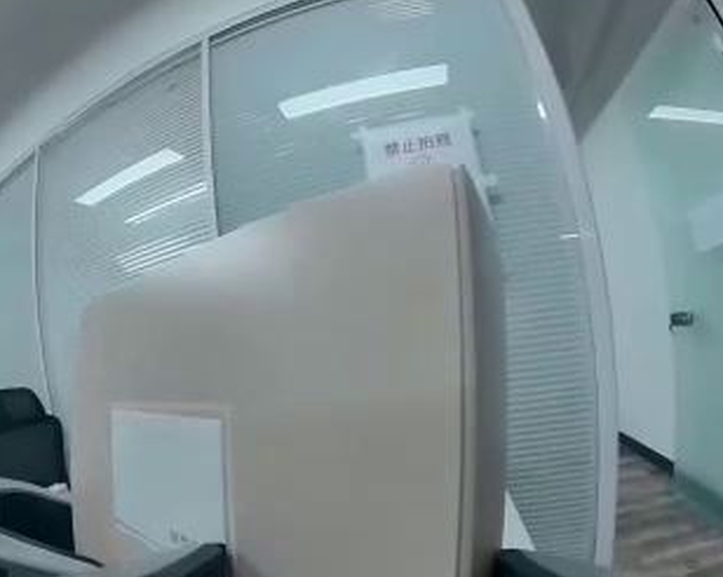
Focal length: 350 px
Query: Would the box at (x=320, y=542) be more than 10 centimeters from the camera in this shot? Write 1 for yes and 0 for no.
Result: 0
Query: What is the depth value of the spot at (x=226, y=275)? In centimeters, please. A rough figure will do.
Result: ~10 centimeters.
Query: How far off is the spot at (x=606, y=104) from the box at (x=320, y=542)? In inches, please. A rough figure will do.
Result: ~107 inches.
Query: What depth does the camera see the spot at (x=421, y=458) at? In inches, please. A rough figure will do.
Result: ~2 inches.
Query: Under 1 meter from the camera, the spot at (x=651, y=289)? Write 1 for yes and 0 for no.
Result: 0
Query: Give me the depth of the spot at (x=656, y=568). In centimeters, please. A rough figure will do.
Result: ~86 centimeters.
